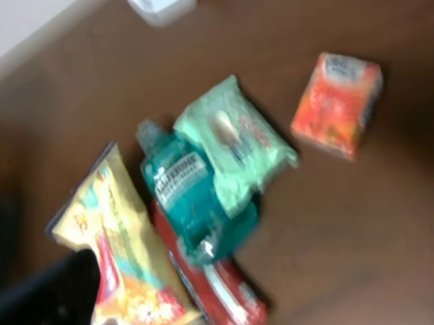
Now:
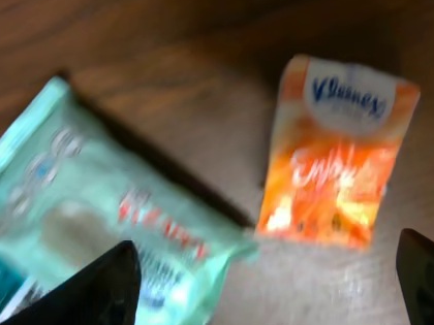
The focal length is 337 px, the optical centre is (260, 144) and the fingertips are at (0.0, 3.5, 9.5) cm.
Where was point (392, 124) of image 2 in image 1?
[362, 81]
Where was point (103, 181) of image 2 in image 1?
[236, 107]
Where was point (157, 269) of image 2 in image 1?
[244, 145]
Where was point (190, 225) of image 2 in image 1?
[264, 131]
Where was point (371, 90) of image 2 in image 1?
[353, 65]
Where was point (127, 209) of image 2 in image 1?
[241, 120]
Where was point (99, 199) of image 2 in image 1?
[233, 113]
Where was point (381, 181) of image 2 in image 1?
[357, 110]
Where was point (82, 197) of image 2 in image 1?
[226, 111]
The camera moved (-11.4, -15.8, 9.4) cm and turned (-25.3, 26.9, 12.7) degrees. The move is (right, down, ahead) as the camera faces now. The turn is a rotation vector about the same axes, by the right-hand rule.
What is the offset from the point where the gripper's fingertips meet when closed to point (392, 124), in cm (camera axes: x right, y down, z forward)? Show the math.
Same point in image 1: (362, 81)
Lens distortion: small
Corrected for the turn = (362, 81) rotated by (25.3, -26.9, -12.7) degrees = (164, -105)
Disparity in y = -105 − 124 = -229 px
Pixels from centre = -105 − 144 = -249 px
Depth = (focal length × move down − pixels from centre × move ahead) / disparity = (337 × (-15.8) − (-249) × 9.4) / (-229) = (-5324.6 − (-2340.6)) / (-229) = -2984 / (-229) = 13.0 cm
Right of the camera = (x − centre x) × depth / focal length = (392 − 260) × 13.0 / 337 = 5.1 cm
Down from the camera = (y − centre y) × depth / focal length = (124 − 144) × 13.0 / 337 = -0.8 cm
From the fingertips = (right, down, depth) − fingertips = (5.1, -0.8, 13.0) − (0.0, 3.5, 9.5) = (5.1, -4.3, 3.5) cm
Between the fingers? no
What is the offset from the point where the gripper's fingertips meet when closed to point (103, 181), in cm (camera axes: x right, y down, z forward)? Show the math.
Same point in image 1: (236, 107)
Lens distortion: small
Corrected for the turn = (236, 107) rotated by (25.3, -26.9, -12.7) degrees = (1, -58)
Disparity in y = -58 − 181 = -239 px
Pixels from centre = -58 − 144 = -202 px
Depth = (focal length × move down − pixels from centre × move ahead) / disparity = (337 × (-15.8) − (-202) × 9.4) / (-239) = (-5324.6 − (-1898.8)) / (-239) = -3425.8 / (-239) = 14.3 cm
Right of the camera = (x − centre x) × depth / focal length = (103 − 260) × 14.3 / 337 = -6.7 cm
Down from the camera = (y − centre y) × depth / focal length = (181 − 144) × 14.3 / 337 = 1.6 cm
From the fingertips = (right, down, depth) − fingertips = (-6.7, 1.6, 14.3) − (0.0, 3.5, 9.5) = (-6.7, -1.9, 4.8) cm
Between the fingers? no
